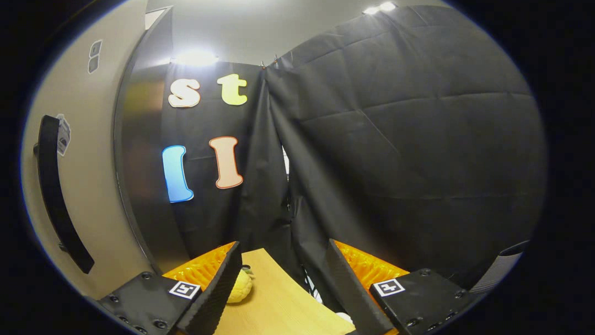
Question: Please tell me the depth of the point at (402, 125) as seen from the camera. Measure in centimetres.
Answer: About 49.0 centimetres

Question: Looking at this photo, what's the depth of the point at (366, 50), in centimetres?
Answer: About 52.4 centimetres

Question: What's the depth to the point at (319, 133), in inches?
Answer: About 30.2 inches

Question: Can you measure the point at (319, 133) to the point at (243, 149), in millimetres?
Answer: About 470 millimetres

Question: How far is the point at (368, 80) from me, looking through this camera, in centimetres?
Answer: About 55.4 centimetres

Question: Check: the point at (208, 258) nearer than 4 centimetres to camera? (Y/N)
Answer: N

